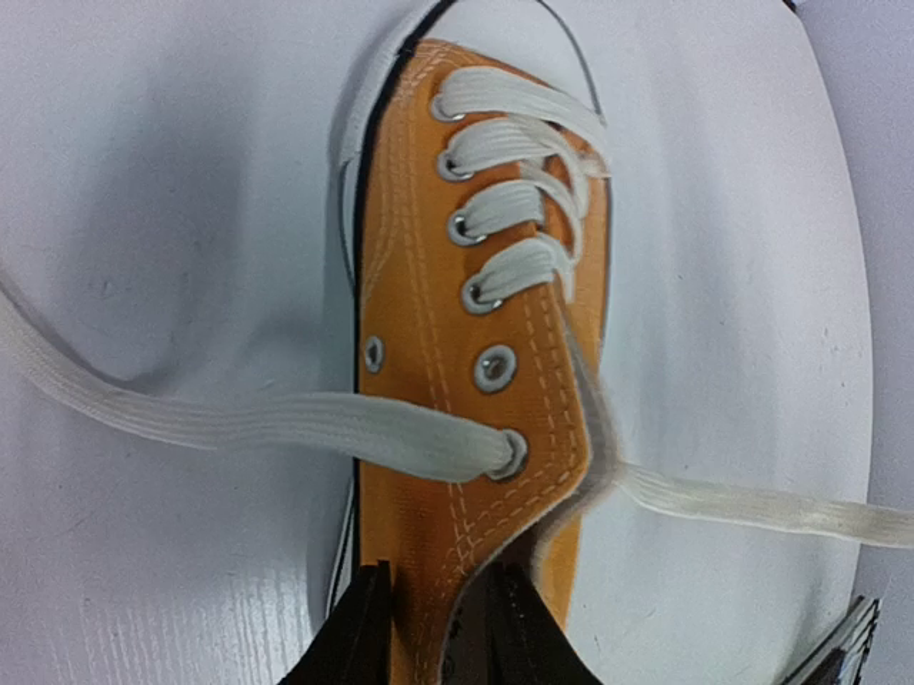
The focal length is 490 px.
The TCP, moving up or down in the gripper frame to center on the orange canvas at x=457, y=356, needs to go 4 cm up.
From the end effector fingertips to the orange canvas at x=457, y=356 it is 5 cm.
